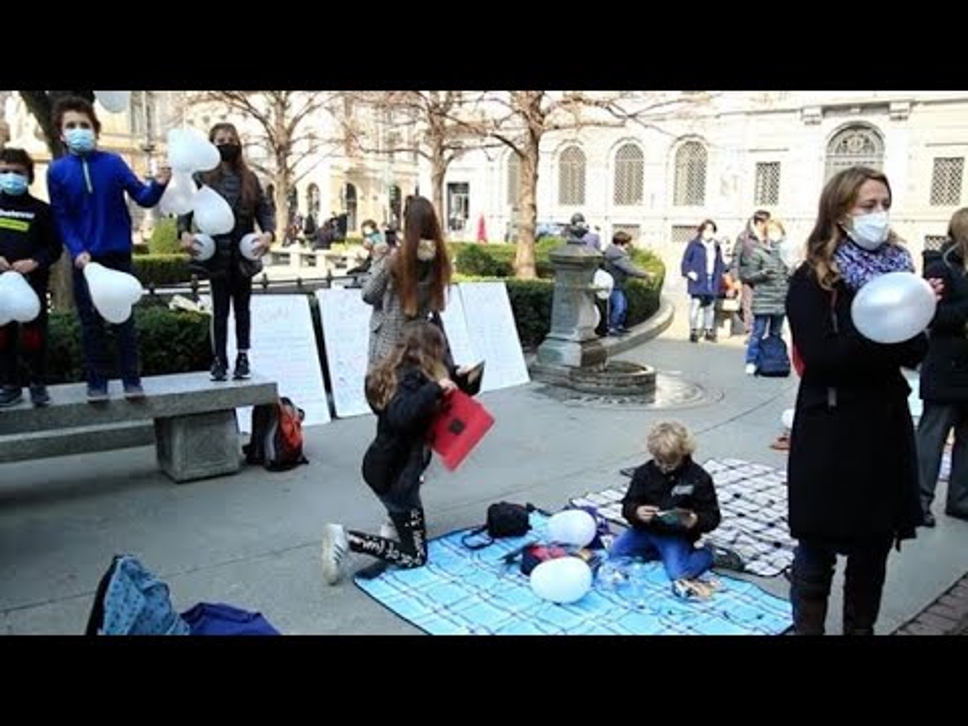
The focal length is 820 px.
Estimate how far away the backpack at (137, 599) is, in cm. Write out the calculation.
Opposite edges: (85, 630), (190, 630)
Real size ≈ 34.8 cm
Size in the image = 190 - 85 = 105 px
Depth = focal length · real size / size in the image = 820 · 34.8 / 105 = 271.8 cm
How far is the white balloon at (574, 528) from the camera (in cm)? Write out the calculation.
Opposite edges: (546, 528), (597, 528)
Real size ≈ 26.9 cm
Size in the image = 597 - 546 = 51 px
Depth = focal length · real size / size in the image = 820 · 26.9 / 51 = 432.5 cm
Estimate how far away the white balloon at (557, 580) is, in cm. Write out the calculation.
Opposite edges: (529, 580), (592, 580)
Real size ≈ 29.3 cm
Size in the image = 592 - 529 = 63 px
Depth = focal length · real size / size in the image = 820 · 29.3 / 63 = 381.4 cm
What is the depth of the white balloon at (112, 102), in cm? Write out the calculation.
Opposite edges: (95, 100), (131, 100)
Real size ≈ 20.9 cm
Size in the image = 131 - 95 = 36 px
Depth = focal length · real size / size in the image = 820 · 20.9 / 36 = 476.1 cm
